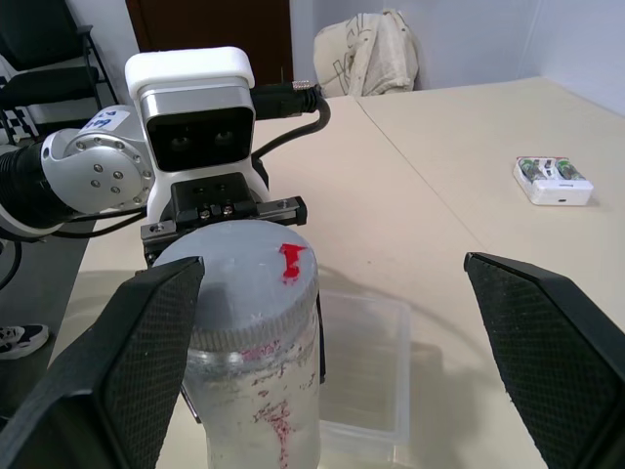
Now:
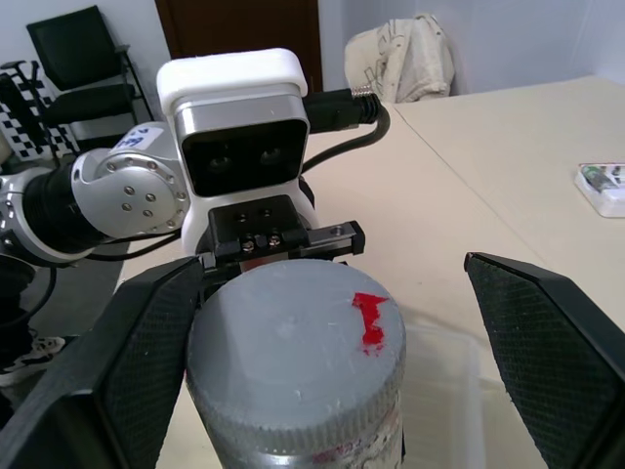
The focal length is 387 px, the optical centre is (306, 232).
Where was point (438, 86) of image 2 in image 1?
[402, 81]
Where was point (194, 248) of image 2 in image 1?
[158, 217]
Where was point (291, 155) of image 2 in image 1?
[242, 138]
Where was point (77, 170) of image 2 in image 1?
[46, 148]
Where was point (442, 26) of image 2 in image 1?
[408, 23]
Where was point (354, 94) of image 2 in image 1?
[295, 87]
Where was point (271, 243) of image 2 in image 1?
[225, 212]
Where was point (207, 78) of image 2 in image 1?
[164, 65]
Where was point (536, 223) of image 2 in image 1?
[477, 209]
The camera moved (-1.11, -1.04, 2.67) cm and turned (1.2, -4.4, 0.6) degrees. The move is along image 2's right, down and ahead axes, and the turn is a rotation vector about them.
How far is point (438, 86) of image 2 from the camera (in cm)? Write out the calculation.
In image 1: (402, 81)
Lens distortion: small
Without the rotation = (402, 81) rotated by (-1.2, 4.4, -0.6) degrees = (432, 86)
Parallax in x = 432 - 438 = -6 px, too small to triangulate
Depth ~ 106.7 cm
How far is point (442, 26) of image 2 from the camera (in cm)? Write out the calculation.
In image 1: (408, 23)
Lens distortion: small
Without the rotation = (408, 23) rotated by (-1.2, 4.4, -0.6) degrees = (437, 27)
Parallax in x = 437 - 442 = -5 px, too small to triangulate
Depth ~ 111.3 cm
